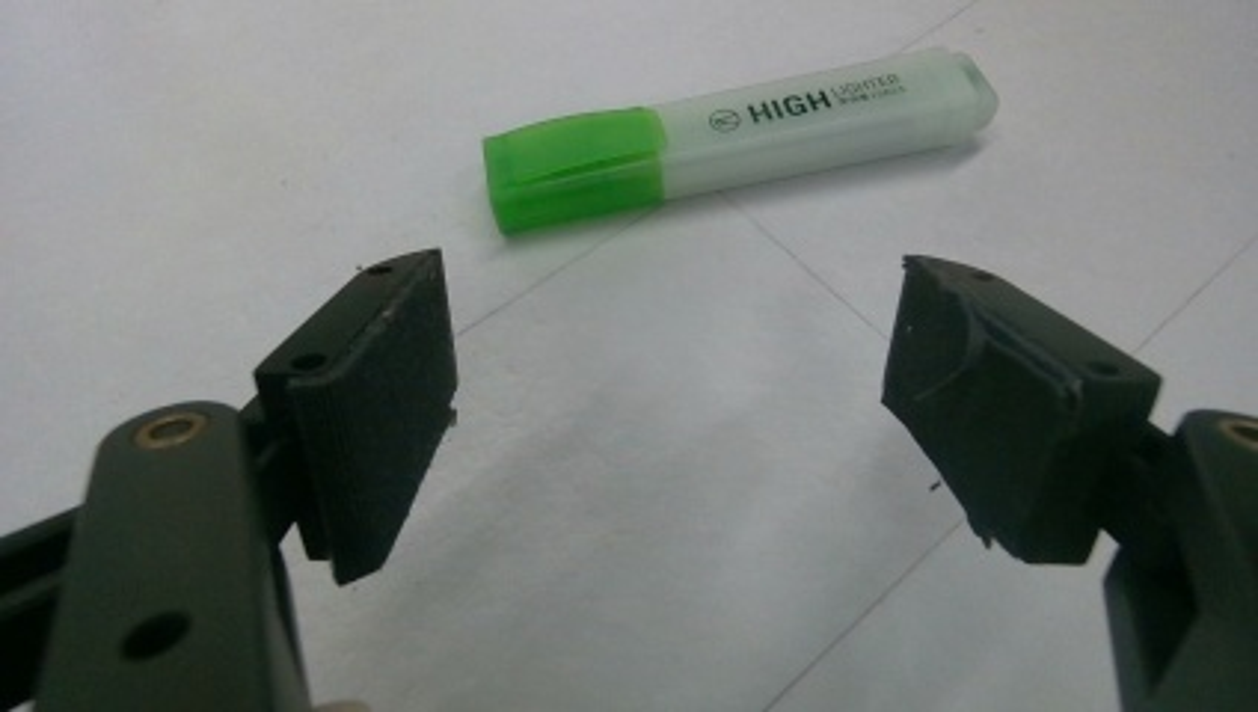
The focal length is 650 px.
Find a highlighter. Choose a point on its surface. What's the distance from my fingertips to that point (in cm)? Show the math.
Where the fingertips would meet: at (657, 328), depth ≈ 10.8 cm
Highlighter: at (594, 164), depth ≈ 14.3 cm
Ahead = object depth - fingertip depth = 14.3 - 10.8 = 3.5 cm
Right of the fingertips ≈ -1.2 cm
Down from the fingertips ≈ -3.8 cm
Total distance = √(ahead² + right² + down²) = √(3.5² + (-1.2)² + (-3.8)²) = 5.3 cm
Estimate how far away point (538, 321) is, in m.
0.141
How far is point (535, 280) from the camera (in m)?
0.146
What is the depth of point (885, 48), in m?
0.176
